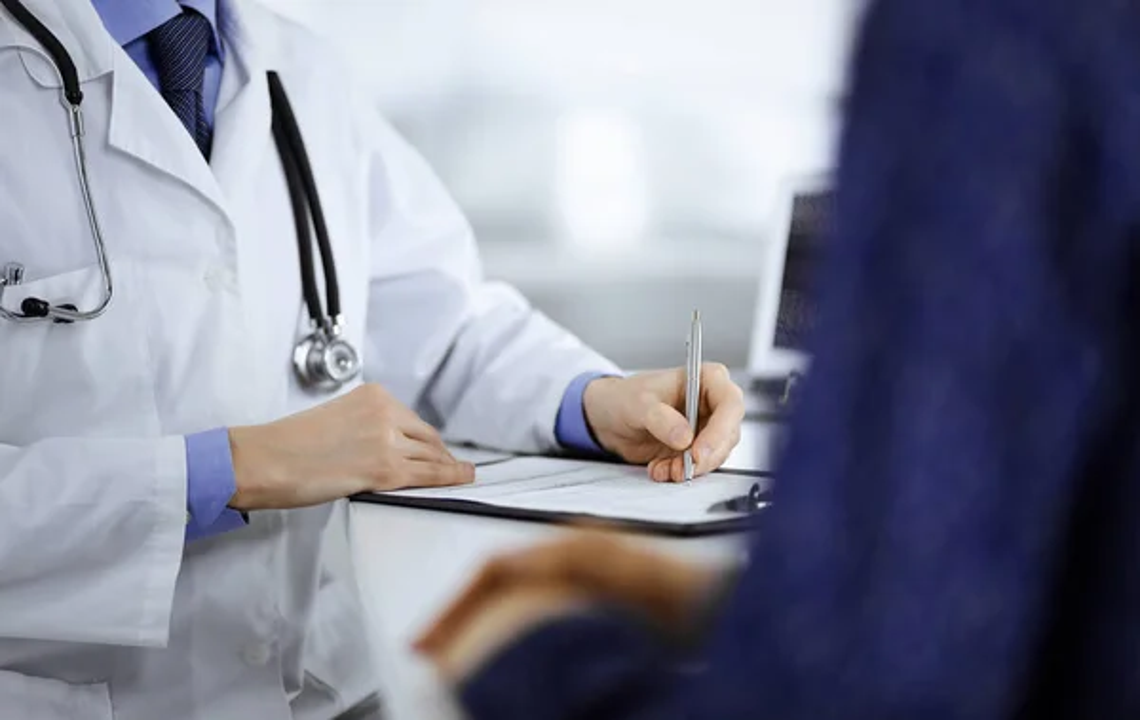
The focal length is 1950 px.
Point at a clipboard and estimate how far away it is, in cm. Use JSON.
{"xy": [580, 491], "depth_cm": 147.6}
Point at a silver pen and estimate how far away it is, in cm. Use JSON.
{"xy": [692, 388], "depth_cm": 160.7}
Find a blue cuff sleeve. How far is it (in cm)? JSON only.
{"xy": [209, 485], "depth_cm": 150.9}
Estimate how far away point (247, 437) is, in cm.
152.9
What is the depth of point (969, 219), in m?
0.957
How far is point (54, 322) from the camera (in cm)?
157.5
